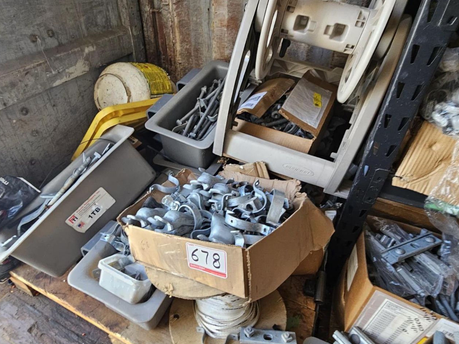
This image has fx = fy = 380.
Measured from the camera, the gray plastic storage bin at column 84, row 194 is 84.8 cm away.
